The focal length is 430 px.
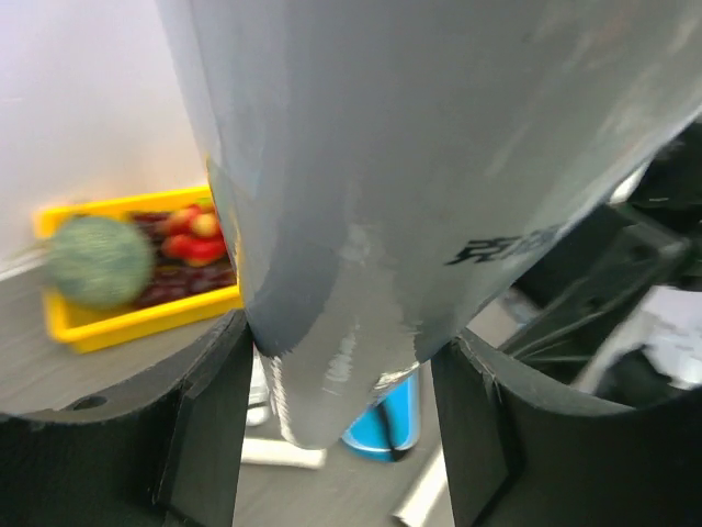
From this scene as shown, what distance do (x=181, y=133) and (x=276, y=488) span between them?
1.888 feet

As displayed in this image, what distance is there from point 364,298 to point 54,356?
61.4cm

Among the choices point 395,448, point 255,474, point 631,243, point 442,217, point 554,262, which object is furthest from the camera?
point 395,448

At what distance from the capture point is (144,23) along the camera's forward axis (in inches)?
23.16

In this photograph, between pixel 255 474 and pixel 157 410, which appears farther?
pixel 255 474

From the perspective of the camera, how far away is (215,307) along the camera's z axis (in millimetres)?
612

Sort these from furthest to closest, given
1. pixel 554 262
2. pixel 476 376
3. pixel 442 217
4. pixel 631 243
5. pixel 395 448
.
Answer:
pixel 395 448, pixel 554 262, pixel 631 243, pixel 476 376, pixel 442 217

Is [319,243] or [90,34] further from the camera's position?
[90,34]

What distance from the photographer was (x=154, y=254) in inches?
24.86

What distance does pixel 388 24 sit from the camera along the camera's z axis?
0.039 meters

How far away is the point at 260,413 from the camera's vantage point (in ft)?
1.728

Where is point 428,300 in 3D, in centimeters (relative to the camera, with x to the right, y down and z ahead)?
(1.4, 0.6, 7.7)

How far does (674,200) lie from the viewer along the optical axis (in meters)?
0.258

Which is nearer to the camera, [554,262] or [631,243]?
[631,243]

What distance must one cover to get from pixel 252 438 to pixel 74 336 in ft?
0.802

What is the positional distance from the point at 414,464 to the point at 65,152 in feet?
2.102

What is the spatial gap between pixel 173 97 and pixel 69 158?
18.1cm

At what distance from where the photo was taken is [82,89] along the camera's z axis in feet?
1.893

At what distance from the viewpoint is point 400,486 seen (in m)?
0.519

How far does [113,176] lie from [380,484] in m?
0.604

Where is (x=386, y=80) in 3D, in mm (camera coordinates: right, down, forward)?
(3, -18, 43)

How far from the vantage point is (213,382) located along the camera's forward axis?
0.284 ft

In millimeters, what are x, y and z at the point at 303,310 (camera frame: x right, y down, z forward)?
(-10, 9, 85)
